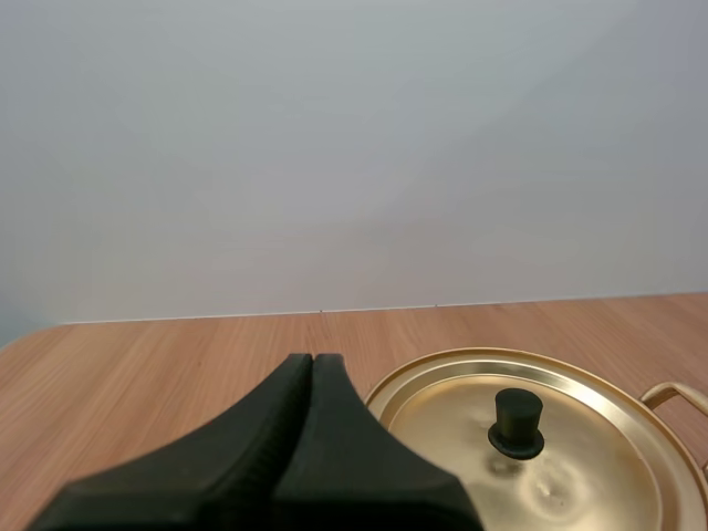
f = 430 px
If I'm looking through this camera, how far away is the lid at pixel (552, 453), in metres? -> 0.214 metres.
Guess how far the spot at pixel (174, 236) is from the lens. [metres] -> 0.464 metres.
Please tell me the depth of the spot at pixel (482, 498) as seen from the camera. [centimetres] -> 19.4 centimetres.
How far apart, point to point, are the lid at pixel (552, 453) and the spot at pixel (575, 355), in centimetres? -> 23.6 centimetres.
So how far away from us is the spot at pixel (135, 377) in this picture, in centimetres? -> 39.9 centimetres.
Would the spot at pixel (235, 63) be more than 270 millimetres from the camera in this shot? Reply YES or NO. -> YES.
